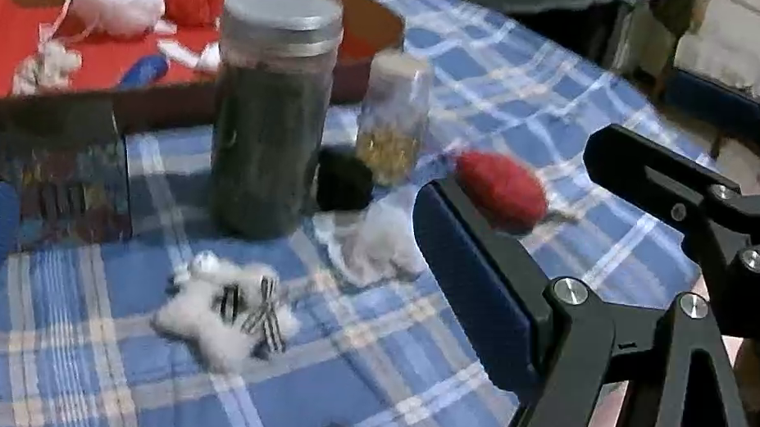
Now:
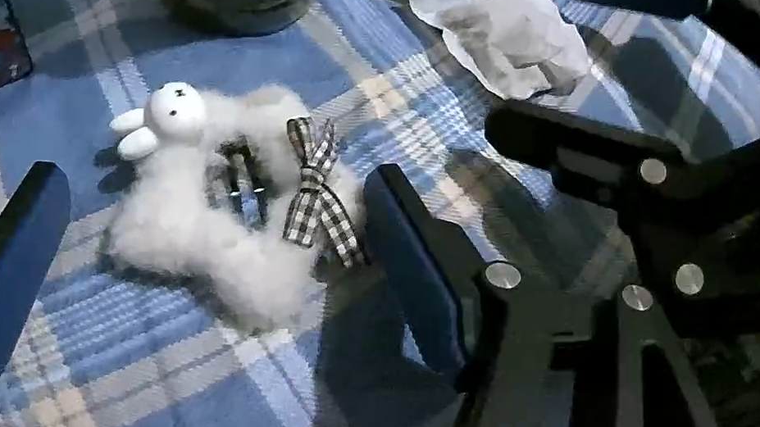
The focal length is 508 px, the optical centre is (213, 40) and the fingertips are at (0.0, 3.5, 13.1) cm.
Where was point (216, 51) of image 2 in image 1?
[235, 244]
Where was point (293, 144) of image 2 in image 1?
[261, 290]
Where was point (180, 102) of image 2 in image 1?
[206, 260]
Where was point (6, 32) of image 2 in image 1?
[123, 214]
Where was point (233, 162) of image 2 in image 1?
[228, 294]
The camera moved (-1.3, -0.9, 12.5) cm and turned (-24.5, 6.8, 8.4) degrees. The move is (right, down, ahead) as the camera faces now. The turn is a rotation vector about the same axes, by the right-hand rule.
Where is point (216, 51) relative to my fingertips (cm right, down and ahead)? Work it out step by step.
Match in image 1: (235, 244)
Lens distortion: too large to triangulate
Depth: about 15.4 cm
Right of the camera = (x - centre x) * depth / focal length = (216 - 213) * 15.4 / 508 = 0.1 cm
Down from the camera = (y - centre y) * depth / focal length = (51 - 40) * 15.4 / 508 = 0.3 cm
Offset = (right, down, depth) - fingertips = (0.1, 0.3, 15.4) - (0.0, 3.5, 13.1) = (0.1, -3.2, 2.3) cm
Would the fingertips close on that exact spot? no
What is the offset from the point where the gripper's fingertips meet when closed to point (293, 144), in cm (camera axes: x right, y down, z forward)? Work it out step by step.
Match in image 1: (261, 290)
Lens distortion: too large to triangulate
Depth: about 11.6 cm
Right of the camera = (x - centre x) * depth / focal length = (293 - 213) * 11.6 / 508 = 1.8 cm
Down from the camera = (y - centre y) * depth / focal length = (144 - 40) * 11.6 / 508 = 2.4 cm
Offset = (right, down, depth) - fingertips = (1.8, 2.4, 11.6) - (0.0, 3.5, 13.1) = (1.8, -1.1, -1.5) cm
Would the fingertips close on that exact spot? maybe
